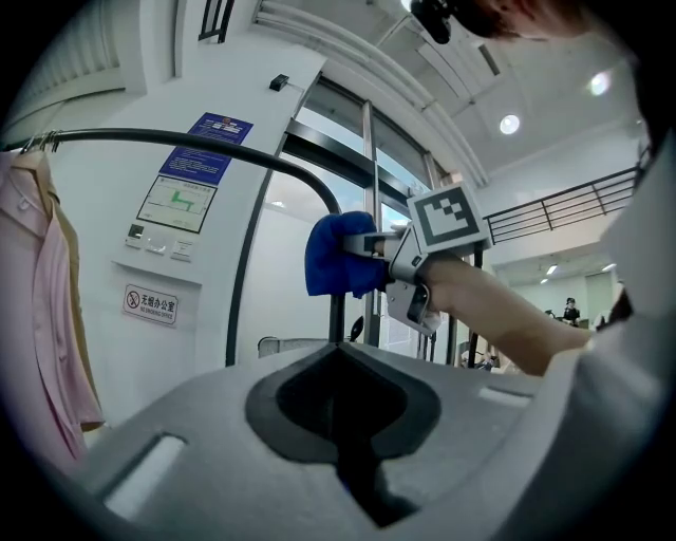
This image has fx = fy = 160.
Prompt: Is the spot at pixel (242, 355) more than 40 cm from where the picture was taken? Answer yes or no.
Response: yes

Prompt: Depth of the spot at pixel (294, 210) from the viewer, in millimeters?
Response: 1060

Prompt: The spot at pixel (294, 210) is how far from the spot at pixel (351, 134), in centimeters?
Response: 144

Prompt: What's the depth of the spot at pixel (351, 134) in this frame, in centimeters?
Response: 162

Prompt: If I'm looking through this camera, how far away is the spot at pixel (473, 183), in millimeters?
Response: 3307

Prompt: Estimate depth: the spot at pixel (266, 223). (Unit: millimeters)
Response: 945

